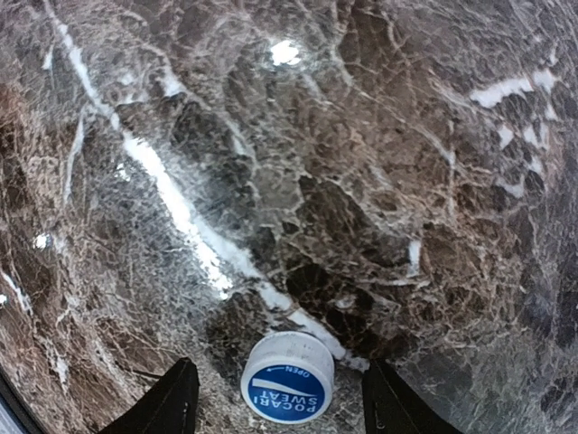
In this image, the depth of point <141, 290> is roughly 105 millimetres.
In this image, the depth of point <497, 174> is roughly 80 millimetres.
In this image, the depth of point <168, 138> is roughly 94 millimetres.
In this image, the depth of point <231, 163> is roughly 92 millimetres.
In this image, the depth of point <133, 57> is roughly 92 millimetres.
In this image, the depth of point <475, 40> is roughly 74 millimetres.
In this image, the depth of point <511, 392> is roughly 89 millimetres.
